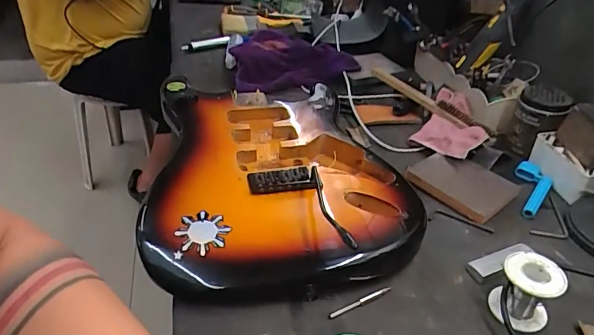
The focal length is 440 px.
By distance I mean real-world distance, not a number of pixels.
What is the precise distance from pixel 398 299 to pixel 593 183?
0.32m

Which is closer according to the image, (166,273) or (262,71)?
(166,273)

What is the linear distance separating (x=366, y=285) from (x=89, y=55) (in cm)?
115.1

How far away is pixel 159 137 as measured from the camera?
4.907 ft

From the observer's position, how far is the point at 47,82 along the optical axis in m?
2.32

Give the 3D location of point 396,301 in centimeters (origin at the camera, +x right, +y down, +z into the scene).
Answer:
(10.0, 13.5, 44.6)

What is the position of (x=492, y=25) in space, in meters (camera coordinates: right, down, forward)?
(0.339, -0.245, 0.772)

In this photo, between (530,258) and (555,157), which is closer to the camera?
(530,258)

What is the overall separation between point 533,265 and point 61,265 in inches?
16.00

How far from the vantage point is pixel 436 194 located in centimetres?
58.9

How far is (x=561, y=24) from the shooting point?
70.6cm

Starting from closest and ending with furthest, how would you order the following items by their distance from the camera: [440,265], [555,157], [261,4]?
[440,265] → [555,157] → [261,4]

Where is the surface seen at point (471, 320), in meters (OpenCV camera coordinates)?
(0.170, 0.149, 0.428)

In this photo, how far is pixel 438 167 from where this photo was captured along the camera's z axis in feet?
2.06

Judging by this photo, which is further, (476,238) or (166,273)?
(476,238)

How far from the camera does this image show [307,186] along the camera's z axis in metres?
0.51

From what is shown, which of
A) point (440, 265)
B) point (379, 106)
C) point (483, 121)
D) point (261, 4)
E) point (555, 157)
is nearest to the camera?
point (440, 265)

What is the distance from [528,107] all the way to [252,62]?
46.5 centimetres

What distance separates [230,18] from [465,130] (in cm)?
67.5

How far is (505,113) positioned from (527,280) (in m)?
0.37

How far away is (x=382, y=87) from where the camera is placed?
2.616ft

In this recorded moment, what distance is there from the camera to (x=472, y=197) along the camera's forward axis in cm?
58.8

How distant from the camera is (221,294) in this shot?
0.43 m
